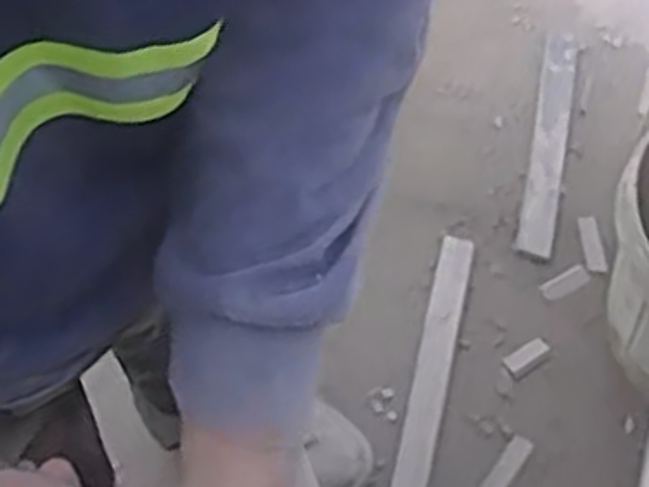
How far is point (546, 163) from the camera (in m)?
1.495
